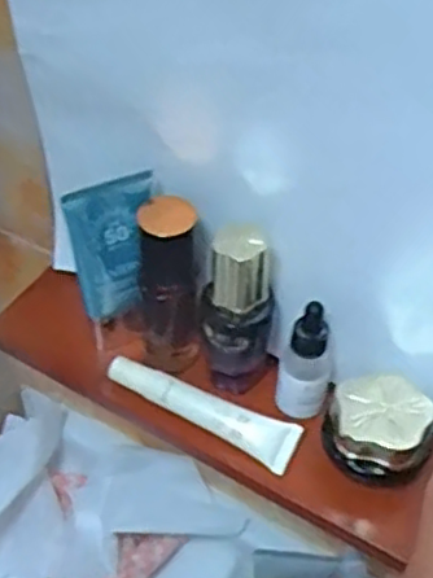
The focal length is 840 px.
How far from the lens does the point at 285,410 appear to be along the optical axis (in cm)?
50.3

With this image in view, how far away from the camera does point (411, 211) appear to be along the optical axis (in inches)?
16.20

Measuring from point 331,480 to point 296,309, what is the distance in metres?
0.097

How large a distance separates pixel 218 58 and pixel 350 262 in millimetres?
125

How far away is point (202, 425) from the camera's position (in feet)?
1.597

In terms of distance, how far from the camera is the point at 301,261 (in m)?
0.464

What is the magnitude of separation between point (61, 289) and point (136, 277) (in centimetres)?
9.0

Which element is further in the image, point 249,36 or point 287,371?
point 287,371

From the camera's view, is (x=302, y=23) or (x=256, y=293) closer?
(x=302, y=23)

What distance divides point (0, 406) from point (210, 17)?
1.542 feet

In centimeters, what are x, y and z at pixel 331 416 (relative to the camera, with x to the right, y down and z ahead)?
(6.2, 7.0, 46.8)

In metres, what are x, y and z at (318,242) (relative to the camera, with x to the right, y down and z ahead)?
(0.052, -0.024, 0.452)

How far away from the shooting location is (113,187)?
45.7cm

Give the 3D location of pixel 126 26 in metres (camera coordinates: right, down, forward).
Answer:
(-0.044, -0.126, 0.410)

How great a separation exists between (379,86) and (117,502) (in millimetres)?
423

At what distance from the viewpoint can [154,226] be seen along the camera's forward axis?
0.457 m

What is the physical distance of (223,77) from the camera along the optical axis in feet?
1.340

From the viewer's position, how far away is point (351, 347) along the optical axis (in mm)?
477

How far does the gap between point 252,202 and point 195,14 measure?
10.9 centimetres

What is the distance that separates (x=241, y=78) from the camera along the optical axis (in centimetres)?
40.5
